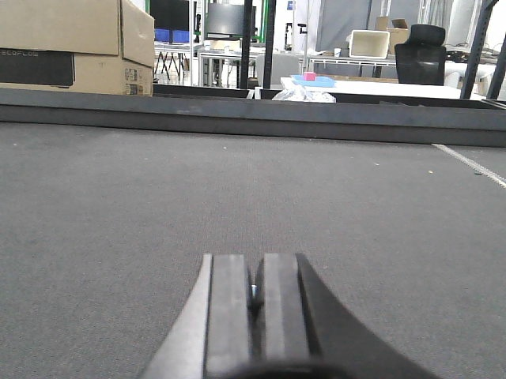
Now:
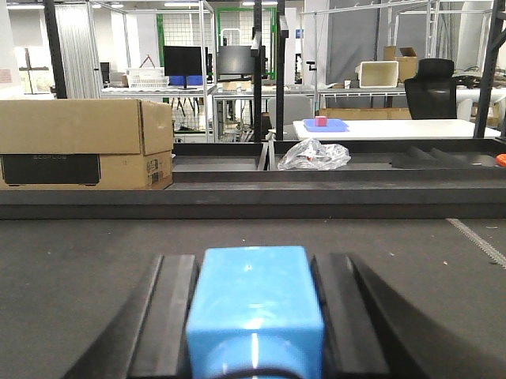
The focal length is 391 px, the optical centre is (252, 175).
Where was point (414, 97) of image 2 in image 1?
[403, 64]
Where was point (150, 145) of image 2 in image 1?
[129, 50]
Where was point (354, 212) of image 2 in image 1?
[340, 133]
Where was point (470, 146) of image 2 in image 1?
[455, 105]
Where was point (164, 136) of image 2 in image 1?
[145, 48]
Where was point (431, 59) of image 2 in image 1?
[423, 25]
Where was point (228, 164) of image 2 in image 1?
hidden
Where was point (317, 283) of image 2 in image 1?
on the gripper
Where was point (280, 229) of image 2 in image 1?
[263, 142]
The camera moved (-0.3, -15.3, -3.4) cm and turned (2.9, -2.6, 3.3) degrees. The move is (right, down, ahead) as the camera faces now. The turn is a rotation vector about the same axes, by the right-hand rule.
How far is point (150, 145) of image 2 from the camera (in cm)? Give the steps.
In image 1: (129, 50)
Lens distortion: small
Without the rotation = (129, 50) rotated by (-2.9, 2.6, -3.3) degrees = (144, 80)
Parallax in y = 80 - 145 = -65 px
Pixels from centre = 80 - 175 = -95 px
Depth = (focal length · move down - pixels from centre · move ahead) / parallax = (391 · (-15.3) - (-95) · (-3.4)) / (-65) = (-5982.3 - 323) / (-65) = -6305.3 / (-65) = 97.0 cm
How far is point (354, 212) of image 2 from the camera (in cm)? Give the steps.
In image 1: (340, 133)
Lens distortion: small
Without the rotation = (340, 133) rotated by (-2.9, 2.6, -3.3) degrees = (356, 147)
Parallax in y = 147 - 212 = -65 px
Pixels from centre = 147 - 175 = -28 px
Depth = (focal length · move down - pixels from centre · move ahead) / parallax = (391 · (-15.3) - (-28) · (-3.4)) / (-65) = (-5982.3 - 95.2) / (-65) = -6077.5 / (-65) = 93.5 cm
